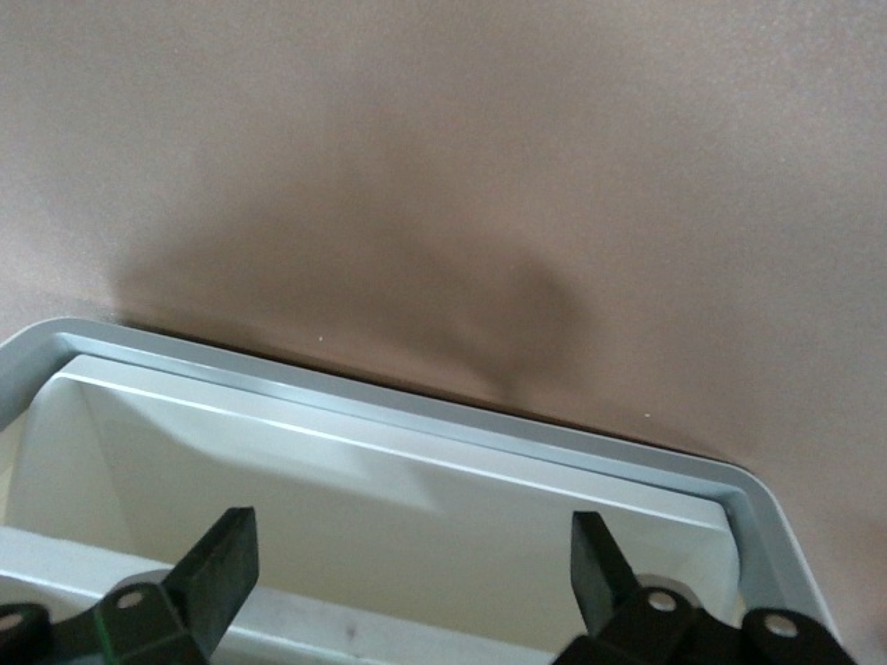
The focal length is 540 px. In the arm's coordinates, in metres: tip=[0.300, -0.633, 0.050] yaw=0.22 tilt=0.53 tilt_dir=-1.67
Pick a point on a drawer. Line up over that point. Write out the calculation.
Drawer: at (401, 456)
Going straight down, the gripper lands at: (414, 541)
Error right in the picture ≈ -0.011 m
Error up in the picture ≈ 0.006 m
Picture right, in the arm's axes = (cos(yaw), sin(yaw)) = (cos(0.22), sin(0.22)) = (0.976, 0.218)
Picture up, in the arm's axes = (-sin(yaw), cos(yaw)) = (-0.218, 0.976)
Move = error right × picture right + error up × picture up = -0.011 × (0.976, 0.218) + 0.006 × (-0.218, 0.976) = (-0.012, 0.003) m
New position = tip + move = (0.300, -0.633) + (-0.012, 0.003) = (0.288, -0.630) m
Length of the move = √((-0.012)² + 0.003²) = 0.012 m
Lined up before moving (within 0.02 m)? 0.012 < 0.02, so yes
